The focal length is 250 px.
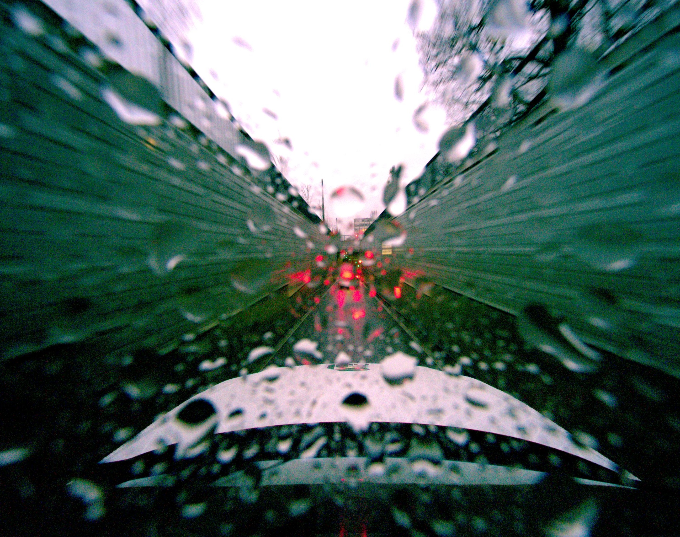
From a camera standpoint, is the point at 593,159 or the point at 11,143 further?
the point at 593,159

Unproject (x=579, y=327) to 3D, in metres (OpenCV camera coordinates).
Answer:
(2.77, 0.70, 3.00)

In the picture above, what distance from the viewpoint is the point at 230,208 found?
4.70m

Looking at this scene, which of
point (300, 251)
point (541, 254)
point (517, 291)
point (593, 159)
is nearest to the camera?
point (593, 159)

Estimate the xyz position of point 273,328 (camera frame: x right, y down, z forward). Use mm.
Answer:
(-1886, 1608, 6728)

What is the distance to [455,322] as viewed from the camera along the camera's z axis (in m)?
6.50

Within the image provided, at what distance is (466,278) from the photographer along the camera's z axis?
19.2 ft

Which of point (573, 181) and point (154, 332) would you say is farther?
point (573, 181)

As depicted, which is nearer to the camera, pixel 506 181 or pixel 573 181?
pixel 573 181

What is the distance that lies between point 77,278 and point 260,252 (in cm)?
429

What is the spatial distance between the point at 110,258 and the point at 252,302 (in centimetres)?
342

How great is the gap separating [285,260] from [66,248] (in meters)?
6.93

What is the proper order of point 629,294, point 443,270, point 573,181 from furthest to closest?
point 443,270 > point 573,181 > point 629,294

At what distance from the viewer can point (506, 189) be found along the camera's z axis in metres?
4.25

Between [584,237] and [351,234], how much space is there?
12662mm

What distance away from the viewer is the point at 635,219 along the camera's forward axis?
7.79 feet

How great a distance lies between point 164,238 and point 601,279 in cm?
487

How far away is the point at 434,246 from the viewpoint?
25.9 feet

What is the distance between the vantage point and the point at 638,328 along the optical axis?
7.79ft

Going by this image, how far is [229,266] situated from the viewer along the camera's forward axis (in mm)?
4605

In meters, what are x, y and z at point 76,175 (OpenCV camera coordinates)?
(-2.13, -0.72, 2.02)

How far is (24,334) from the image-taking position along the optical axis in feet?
5.42

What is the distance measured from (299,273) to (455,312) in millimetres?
6807
